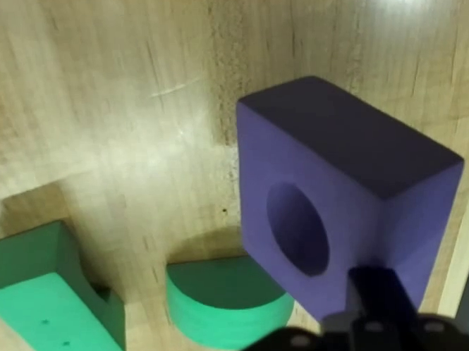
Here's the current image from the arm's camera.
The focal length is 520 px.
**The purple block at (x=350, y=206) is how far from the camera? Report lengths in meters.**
0.158

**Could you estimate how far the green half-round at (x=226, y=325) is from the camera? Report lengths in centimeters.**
28.4

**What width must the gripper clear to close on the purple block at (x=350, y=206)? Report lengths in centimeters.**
8.6

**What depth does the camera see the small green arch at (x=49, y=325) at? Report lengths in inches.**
10.0

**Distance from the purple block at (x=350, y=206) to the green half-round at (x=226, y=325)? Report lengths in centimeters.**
14.7

